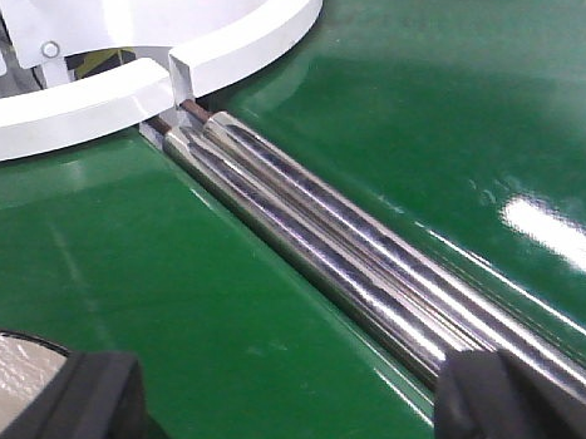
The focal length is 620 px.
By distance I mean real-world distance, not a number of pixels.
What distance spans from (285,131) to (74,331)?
9.81 inches

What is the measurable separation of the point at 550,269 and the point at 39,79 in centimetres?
85.9

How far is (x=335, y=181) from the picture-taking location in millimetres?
486

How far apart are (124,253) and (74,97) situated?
16.1 cm

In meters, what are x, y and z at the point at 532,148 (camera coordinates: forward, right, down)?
(0.512, 0.195, -0.058)

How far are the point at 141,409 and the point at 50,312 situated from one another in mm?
304

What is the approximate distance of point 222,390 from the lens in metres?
0.346

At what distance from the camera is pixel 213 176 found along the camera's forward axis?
1.603ft

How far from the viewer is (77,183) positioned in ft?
1.566

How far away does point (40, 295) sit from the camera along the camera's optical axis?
397 millimetres

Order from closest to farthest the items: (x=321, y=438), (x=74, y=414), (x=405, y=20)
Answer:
1. (x=74, y=414)
2. (x=321, y=438)
3. (x=405, y=20)

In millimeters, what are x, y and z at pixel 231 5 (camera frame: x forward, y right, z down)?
(904, -89, -309)

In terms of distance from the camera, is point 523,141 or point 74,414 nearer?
point 74,414

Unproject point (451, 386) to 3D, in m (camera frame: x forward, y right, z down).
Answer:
(0.104, 0.026, 0.028)

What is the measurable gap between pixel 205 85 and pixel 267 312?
0.824 feet

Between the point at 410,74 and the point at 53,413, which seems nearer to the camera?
the point at 53,413

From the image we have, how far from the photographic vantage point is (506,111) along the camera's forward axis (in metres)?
0.553

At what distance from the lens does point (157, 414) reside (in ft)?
1.100

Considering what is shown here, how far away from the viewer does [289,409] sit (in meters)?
0.337

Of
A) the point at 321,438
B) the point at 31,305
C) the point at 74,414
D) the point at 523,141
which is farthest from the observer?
the point at 523,141

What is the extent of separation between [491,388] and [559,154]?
1.480 feet

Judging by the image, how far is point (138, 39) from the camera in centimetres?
99.6

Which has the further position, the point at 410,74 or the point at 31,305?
the point at 410,74
